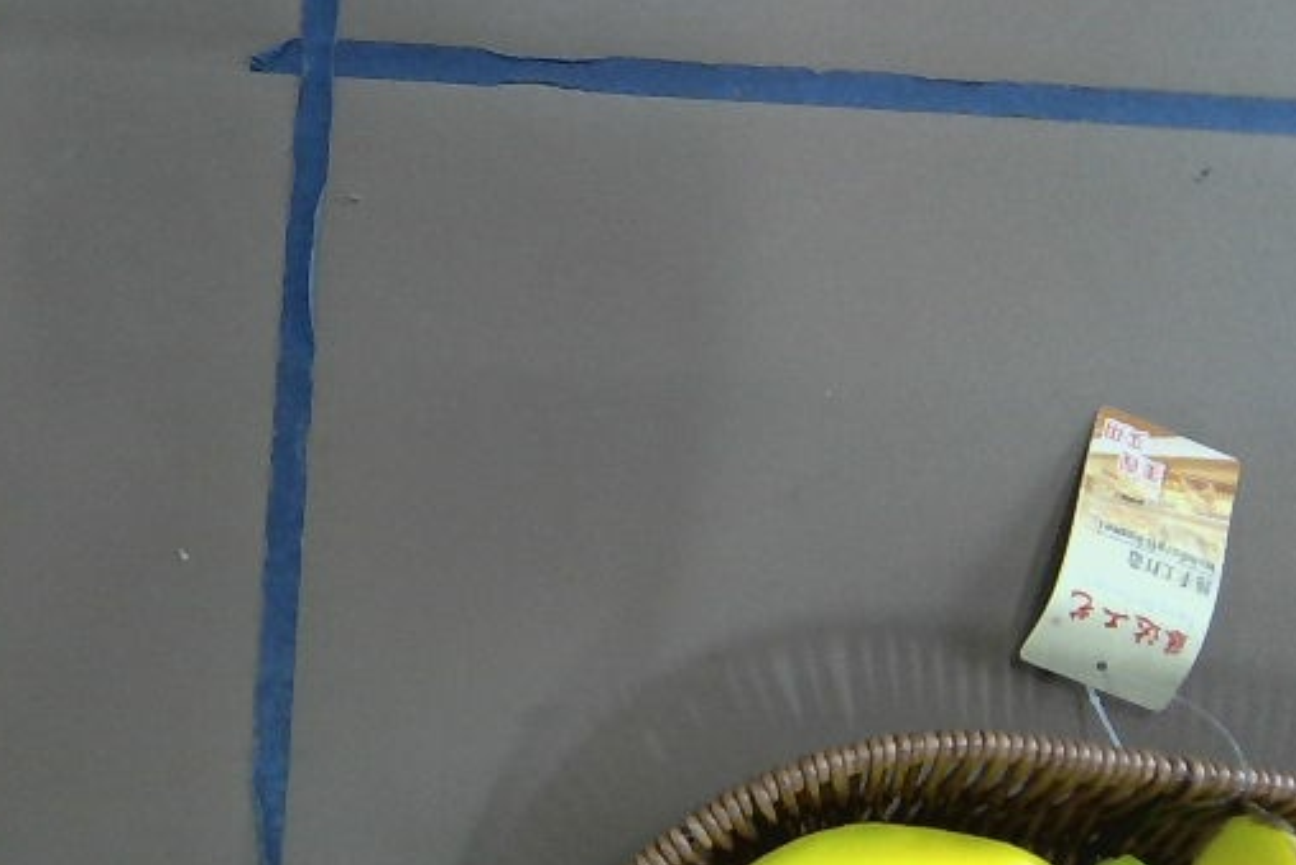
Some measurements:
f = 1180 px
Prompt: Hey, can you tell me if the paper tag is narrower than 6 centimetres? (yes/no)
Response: Yes

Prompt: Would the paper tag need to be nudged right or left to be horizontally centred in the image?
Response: left

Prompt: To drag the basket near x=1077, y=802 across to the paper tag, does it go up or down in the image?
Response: up

